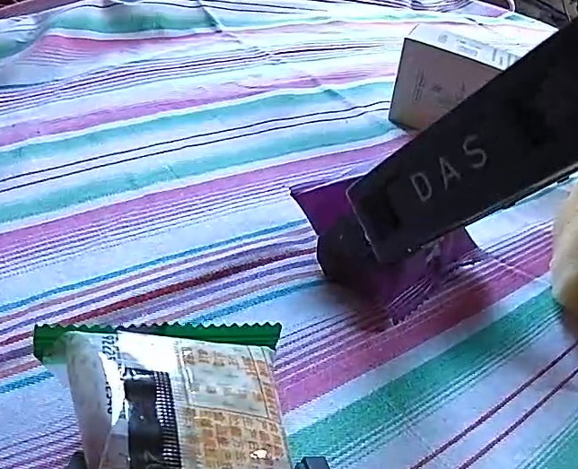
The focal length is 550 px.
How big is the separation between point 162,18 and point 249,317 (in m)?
0.286

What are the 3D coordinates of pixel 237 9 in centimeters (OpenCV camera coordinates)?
(-3.5, -18.5, 42.3)

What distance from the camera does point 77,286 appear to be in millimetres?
162

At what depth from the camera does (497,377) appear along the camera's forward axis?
159mm

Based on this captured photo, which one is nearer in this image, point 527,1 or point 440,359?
point 440,359

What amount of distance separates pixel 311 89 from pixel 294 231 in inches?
5.86

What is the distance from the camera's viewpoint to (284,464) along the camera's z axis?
102 mm

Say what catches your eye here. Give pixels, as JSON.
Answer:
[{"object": "purple pouch", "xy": [415, 271]}]

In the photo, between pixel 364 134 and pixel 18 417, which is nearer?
pixel 18 417

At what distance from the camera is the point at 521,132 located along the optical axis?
0.084 m

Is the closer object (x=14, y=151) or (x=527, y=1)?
(x=14, y=151)

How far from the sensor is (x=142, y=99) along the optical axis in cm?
28.3

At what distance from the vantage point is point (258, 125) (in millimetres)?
274

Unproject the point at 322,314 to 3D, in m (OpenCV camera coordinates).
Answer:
(0.011, 0.025, 0.170)

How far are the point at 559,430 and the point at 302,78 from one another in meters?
0.256

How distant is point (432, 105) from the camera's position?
29.3 centimetres

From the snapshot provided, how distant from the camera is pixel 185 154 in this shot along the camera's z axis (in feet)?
0.785

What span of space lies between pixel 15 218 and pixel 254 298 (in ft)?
0.311
